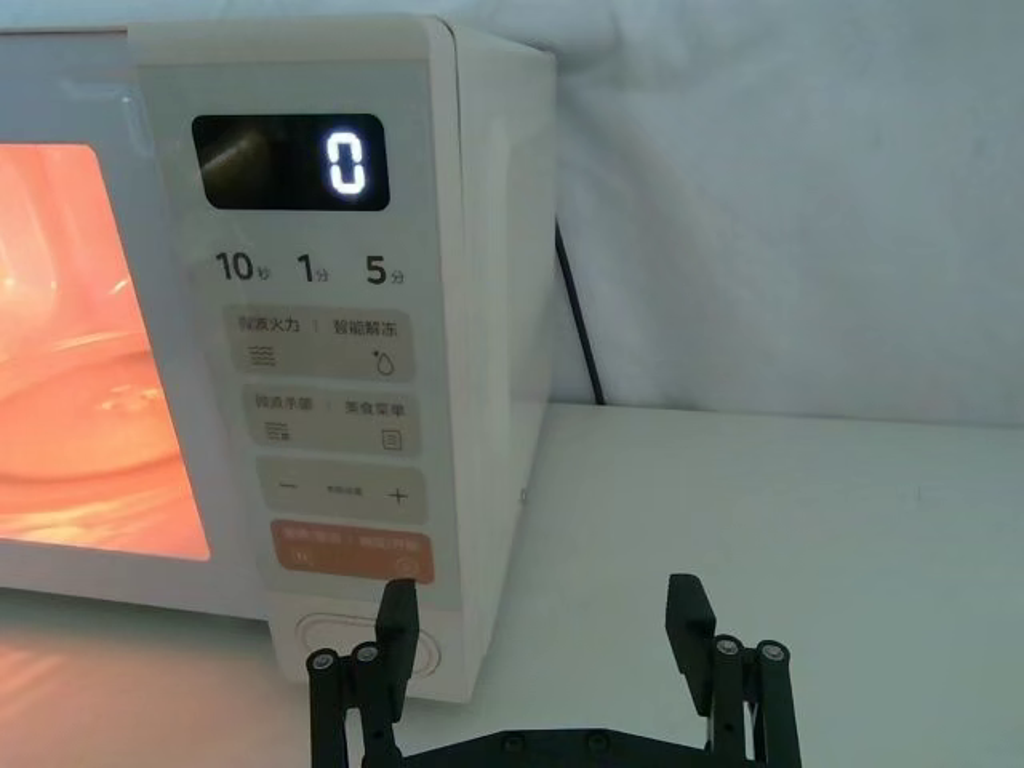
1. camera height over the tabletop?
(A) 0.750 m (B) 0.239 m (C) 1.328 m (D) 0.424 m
B
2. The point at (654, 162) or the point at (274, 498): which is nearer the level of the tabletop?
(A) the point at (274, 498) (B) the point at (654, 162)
A
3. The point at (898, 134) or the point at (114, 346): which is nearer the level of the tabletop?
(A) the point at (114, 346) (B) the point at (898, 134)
A
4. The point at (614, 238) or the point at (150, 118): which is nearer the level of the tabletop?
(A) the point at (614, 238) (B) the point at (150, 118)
A
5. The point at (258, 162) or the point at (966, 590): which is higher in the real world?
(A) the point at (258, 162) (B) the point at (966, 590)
A
